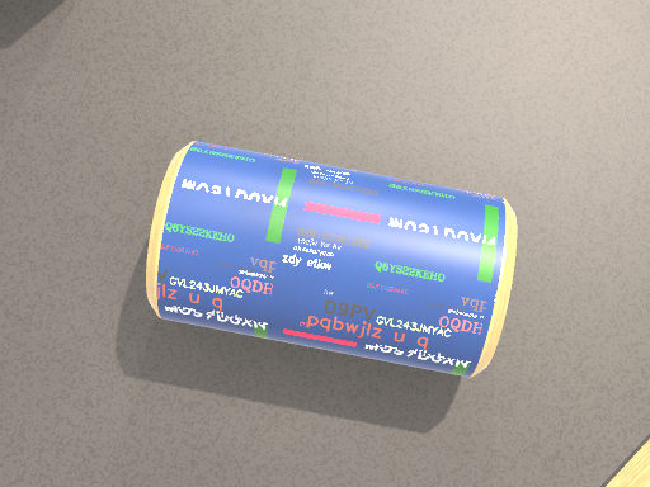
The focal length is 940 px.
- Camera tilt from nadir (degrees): 10
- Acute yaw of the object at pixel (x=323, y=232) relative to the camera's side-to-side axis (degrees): 11
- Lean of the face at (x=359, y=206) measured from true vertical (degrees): 64
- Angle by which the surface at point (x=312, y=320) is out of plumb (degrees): 39
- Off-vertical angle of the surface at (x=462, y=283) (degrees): 81
